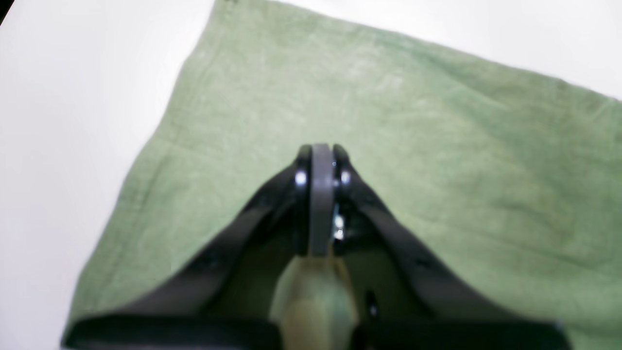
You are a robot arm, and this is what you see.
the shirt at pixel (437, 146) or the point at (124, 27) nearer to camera the shirt at pixel (437, 146)
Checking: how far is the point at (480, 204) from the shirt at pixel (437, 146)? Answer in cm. 4.5cm
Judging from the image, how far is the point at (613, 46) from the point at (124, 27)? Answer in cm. 37.9cm
